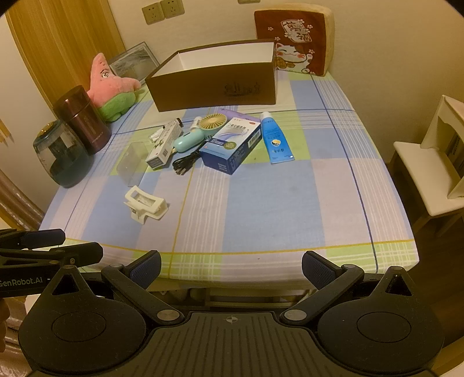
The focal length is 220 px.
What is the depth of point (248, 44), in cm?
56.6
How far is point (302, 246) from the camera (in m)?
0.286
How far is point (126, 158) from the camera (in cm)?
40.1
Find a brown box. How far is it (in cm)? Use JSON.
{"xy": [232, 72], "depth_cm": 44.5}
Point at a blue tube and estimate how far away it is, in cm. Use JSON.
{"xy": [279, 152], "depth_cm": 39.6}
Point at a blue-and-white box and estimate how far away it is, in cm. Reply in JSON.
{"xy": [231, 144], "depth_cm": 37.6}
